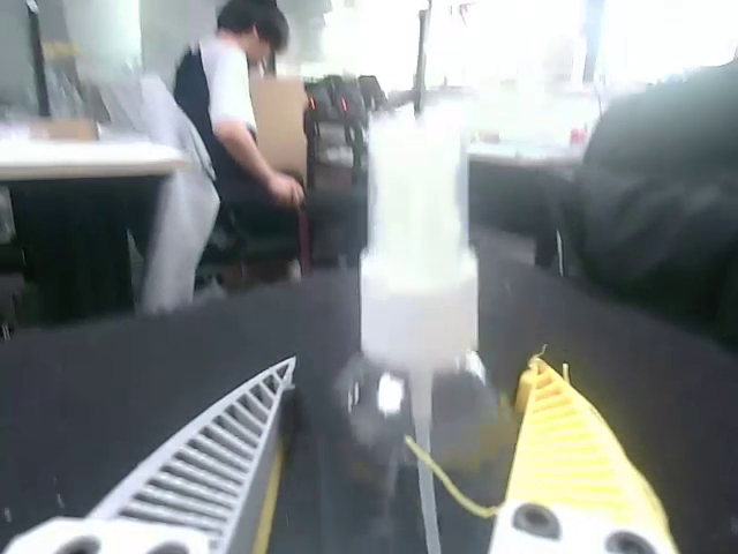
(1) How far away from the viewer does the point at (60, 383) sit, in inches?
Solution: 11.1 inches
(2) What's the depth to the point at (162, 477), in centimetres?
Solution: 8.6 centimetres
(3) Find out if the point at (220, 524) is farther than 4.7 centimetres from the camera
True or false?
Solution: True
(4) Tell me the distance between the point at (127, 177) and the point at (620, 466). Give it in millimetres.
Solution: 1189 millimetres
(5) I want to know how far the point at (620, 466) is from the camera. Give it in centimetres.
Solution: 8.8 centimetres
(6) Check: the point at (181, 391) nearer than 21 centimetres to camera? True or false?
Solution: False
